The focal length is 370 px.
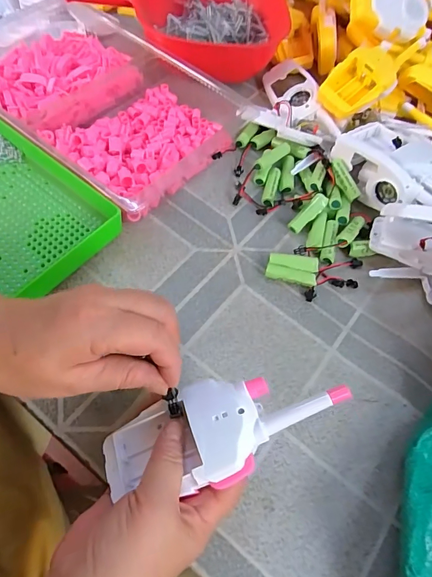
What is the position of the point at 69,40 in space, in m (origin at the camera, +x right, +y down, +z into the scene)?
(-0.194, -0.328, 0.496)

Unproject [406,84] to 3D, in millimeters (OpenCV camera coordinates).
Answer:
(249, -266, 488)

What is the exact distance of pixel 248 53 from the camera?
0.45 m

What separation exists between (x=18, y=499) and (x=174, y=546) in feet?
0.55

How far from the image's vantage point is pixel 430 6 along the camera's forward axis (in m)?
0.49

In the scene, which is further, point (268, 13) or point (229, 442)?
point (268, 13)

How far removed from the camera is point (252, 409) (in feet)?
0.82

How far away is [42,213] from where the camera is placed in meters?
0.38

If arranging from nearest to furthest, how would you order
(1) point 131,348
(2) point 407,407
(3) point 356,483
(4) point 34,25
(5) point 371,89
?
(1) point 131,348 < (3) point 356,483 < (2) point 407,407 < (5) point 371,89 < (4) point 34,25

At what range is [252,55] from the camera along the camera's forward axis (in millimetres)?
458

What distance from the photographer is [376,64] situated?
45.7 cm

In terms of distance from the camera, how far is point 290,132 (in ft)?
1.45

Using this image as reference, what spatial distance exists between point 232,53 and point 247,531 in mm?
497

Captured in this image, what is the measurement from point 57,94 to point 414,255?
435 millimetres

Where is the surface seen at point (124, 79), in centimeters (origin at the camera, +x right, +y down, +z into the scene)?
(-11.4, -26.0, 46.6)

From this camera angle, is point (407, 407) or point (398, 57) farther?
point (398, 57)

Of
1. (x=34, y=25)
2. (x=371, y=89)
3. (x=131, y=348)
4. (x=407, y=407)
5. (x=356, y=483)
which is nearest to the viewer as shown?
(x=131, y=348)

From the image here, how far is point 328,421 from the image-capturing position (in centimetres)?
32.8

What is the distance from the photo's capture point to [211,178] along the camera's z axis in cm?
44.4

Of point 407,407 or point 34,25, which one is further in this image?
point 34,25

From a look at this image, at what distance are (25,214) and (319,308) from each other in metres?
0.31

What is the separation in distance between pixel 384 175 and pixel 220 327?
0.24 m

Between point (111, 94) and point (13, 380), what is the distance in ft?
1.27
